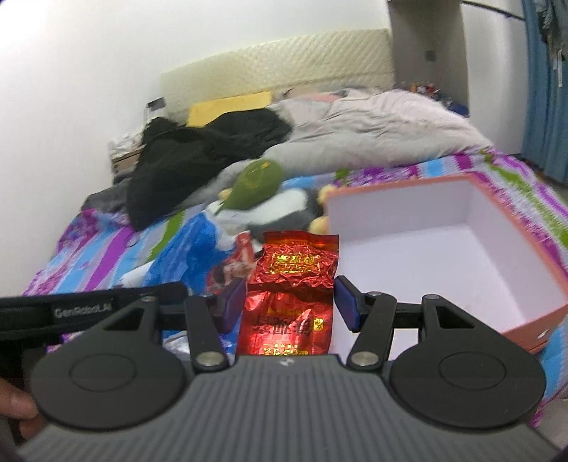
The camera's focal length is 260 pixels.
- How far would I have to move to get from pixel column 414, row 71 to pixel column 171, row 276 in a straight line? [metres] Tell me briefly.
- Around 2.206 metres, point to point.
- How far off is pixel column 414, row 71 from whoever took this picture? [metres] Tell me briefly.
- 1.681 metres from the camera.
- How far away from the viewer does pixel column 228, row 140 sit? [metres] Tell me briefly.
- Roughly 0.806 metres.
